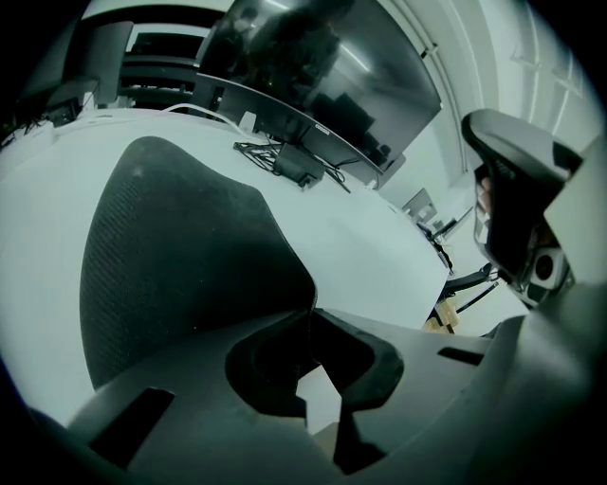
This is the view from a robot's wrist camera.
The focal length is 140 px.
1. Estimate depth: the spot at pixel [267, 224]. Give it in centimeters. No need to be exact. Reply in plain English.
I'd estimate 15cm.
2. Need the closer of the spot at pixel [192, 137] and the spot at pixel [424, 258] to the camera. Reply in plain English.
Closer: the spot at pixel [192, 137]
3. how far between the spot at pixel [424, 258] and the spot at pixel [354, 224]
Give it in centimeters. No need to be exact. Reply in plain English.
Looks like 47cm.
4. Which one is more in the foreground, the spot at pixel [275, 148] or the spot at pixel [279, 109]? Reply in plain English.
That would be the spot at pixel [279, 109].
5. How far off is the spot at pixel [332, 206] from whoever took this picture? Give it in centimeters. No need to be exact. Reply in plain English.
Close to 29cm.
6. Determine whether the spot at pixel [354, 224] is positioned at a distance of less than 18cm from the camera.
No.
